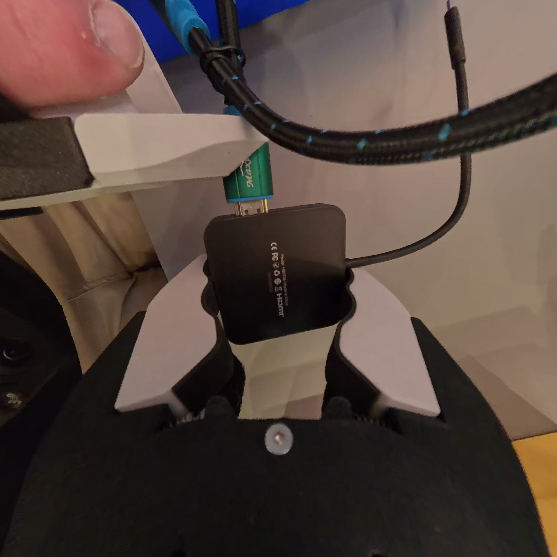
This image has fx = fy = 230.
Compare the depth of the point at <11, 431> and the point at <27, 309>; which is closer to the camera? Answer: The point at <11, 431>.
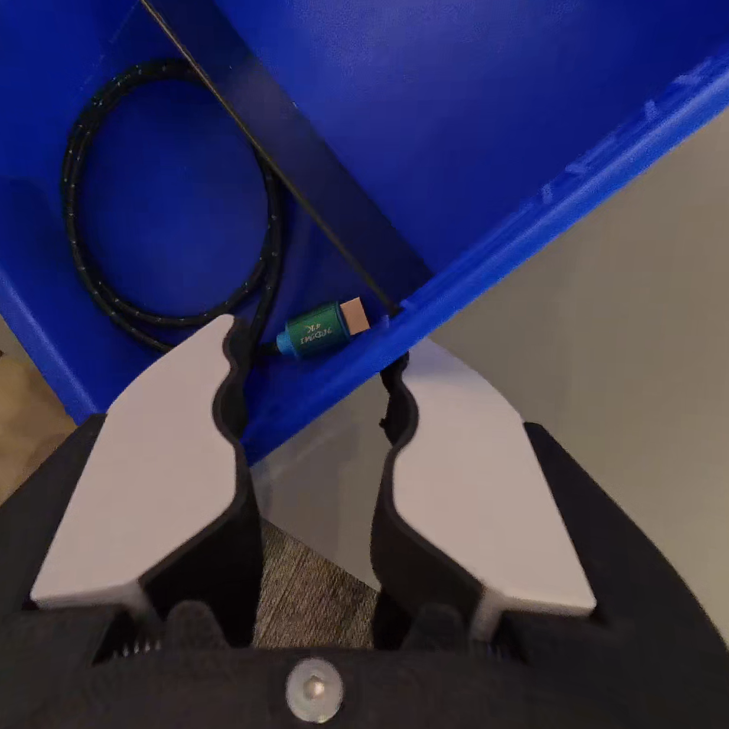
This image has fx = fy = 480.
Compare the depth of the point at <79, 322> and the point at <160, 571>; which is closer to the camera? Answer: The point at <160, 571>.
